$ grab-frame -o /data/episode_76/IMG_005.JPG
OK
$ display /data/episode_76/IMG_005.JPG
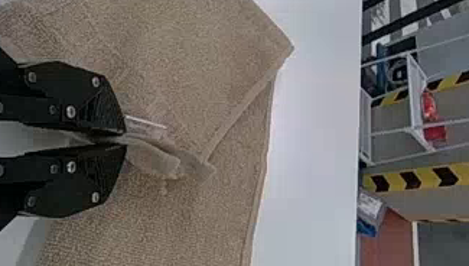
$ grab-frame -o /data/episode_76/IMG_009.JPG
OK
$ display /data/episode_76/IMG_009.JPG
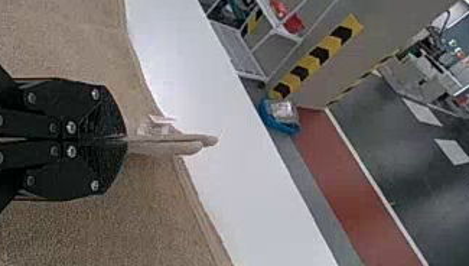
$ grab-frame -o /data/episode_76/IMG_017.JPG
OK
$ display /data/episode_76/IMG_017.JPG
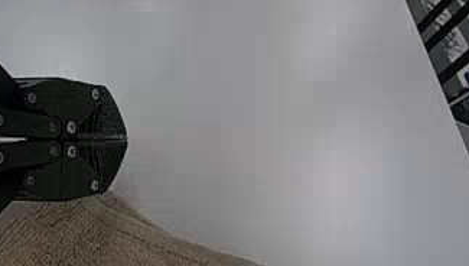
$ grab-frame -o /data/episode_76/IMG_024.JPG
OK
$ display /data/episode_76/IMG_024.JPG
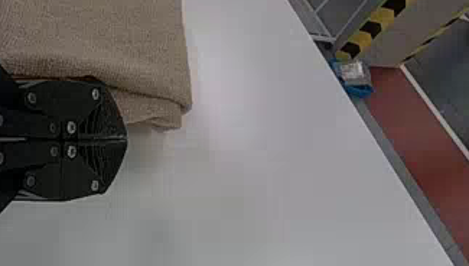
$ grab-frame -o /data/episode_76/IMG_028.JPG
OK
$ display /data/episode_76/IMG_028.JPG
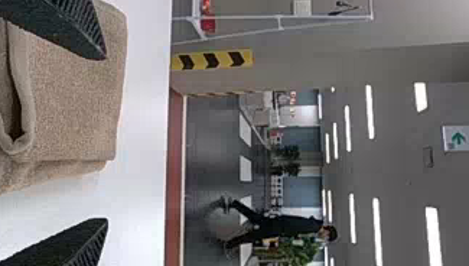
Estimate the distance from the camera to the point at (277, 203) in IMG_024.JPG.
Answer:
0.30 meters.
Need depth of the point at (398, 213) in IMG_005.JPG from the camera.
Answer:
2.42 meters.
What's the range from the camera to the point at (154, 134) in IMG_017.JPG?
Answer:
0.26 meters.
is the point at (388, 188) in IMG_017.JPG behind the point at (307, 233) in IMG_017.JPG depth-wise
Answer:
Yep.
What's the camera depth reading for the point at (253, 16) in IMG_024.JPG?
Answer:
0.47 meters.
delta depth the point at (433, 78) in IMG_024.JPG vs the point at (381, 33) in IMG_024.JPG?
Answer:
0.88 meters.
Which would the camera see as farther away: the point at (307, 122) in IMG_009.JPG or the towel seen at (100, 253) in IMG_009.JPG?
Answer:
The point at (307, 122) in IMG_009.JPG.
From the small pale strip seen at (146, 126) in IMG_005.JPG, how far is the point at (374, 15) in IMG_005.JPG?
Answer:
3.18 meters.
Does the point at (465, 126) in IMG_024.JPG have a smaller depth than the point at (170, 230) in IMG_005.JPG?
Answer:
Nope.
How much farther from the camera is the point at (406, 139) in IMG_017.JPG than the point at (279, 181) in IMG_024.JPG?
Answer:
0.05 meters.
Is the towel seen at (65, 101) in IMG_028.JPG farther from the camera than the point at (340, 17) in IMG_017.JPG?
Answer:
Nope.
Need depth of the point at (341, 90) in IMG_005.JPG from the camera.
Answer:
0.49 meters.
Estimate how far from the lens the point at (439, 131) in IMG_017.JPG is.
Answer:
0.40 meters.
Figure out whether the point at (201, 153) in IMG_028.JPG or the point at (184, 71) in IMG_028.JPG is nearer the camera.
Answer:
The point at (184, 71) in IMG_028.JPG.
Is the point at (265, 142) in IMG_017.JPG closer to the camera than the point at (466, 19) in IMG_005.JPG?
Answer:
Yep.
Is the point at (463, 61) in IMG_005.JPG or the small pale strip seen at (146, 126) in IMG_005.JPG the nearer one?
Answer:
The small pale strip seen at (146, 126) in IMG_005.JPG.
